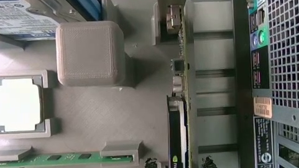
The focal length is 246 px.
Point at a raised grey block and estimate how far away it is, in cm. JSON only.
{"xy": [90, 52], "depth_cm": 10.9}
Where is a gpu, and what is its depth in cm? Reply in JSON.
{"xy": [178, 127], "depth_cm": 17.6}
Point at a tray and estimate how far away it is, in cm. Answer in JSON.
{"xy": [138, 106], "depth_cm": 25.1}
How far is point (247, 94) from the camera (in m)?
0.24
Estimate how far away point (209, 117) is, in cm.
25.9
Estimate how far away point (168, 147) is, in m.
0.18
